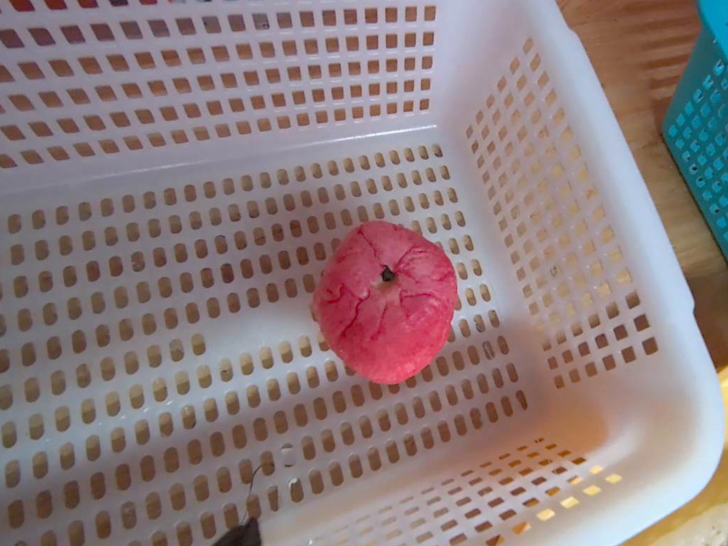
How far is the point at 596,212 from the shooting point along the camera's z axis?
0.682 ft

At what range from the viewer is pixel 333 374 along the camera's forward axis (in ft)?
0.883

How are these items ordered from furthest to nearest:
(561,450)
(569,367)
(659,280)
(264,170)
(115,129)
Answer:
(264,170) > (115,129) > (569,367) > (561,450) > (659,280)

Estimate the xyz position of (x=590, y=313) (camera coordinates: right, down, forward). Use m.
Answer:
(0.113, 0.019, 0.217)

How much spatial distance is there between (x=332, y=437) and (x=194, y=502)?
0.064 m

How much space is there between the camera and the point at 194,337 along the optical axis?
0.273m

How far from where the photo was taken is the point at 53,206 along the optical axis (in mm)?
294

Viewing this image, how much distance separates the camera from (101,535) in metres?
0.247

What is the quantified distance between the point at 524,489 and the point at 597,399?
6.2 centimetres

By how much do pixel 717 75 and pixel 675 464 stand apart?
0.751 feet

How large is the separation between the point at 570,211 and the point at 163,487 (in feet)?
0.748

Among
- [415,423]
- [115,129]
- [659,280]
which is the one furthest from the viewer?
[115,129]

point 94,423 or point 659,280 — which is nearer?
point 659,280

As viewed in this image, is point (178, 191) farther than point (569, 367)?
Yes

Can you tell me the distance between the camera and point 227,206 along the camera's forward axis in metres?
0.295

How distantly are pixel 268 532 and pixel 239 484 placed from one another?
0.025m

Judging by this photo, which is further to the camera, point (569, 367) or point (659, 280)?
point (569, 367)

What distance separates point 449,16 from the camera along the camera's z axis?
0.258 metres

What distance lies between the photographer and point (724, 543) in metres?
0.200

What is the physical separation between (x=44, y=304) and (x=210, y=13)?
15.2 cm

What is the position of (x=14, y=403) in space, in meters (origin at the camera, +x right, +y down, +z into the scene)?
(-0.148, 0.055, 0.262)

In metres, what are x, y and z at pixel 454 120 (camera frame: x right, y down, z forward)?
(0.060, -0.093, 0.304)

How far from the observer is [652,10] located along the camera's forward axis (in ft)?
1.222
